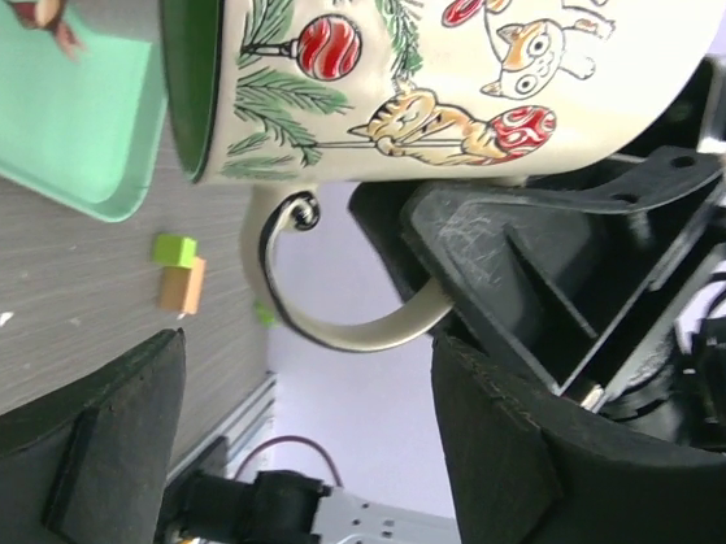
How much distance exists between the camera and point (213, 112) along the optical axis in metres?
0.104

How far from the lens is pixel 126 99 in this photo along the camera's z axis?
38.4 cm

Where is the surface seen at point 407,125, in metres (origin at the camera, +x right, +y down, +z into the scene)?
(0.009, -0.031, 0.120)

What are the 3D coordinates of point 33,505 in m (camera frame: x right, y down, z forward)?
(-0.040, 0.028, 0.064)

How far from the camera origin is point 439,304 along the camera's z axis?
0.556 ft

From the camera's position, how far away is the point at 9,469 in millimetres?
59

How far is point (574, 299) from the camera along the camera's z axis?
0.189 metres

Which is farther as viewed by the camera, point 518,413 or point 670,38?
point 670,38

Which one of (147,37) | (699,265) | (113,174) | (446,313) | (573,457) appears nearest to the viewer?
(573,457)

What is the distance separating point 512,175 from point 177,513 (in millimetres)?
515

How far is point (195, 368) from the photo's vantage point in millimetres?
567

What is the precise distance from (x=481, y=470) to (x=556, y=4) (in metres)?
0.093

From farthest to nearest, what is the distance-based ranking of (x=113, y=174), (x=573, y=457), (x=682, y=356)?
(x=113, y=174) → (x=682, y=356) → (x=573, y=457)

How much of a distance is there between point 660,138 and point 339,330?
162 millimetres

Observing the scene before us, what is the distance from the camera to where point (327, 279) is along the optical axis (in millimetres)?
822

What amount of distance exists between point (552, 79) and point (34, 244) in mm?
302

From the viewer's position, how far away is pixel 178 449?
551 millimetres

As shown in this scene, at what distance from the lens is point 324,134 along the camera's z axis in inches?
4.51

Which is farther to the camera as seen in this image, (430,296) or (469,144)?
(430,296)

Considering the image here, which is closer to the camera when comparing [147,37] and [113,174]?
[147,37]

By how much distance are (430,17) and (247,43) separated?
0.116 feet

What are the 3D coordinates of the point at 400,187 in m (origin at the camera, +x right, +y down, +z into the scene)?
(0.010, -0.024, 0.160)

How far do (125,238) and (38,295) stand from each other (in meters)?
0.097
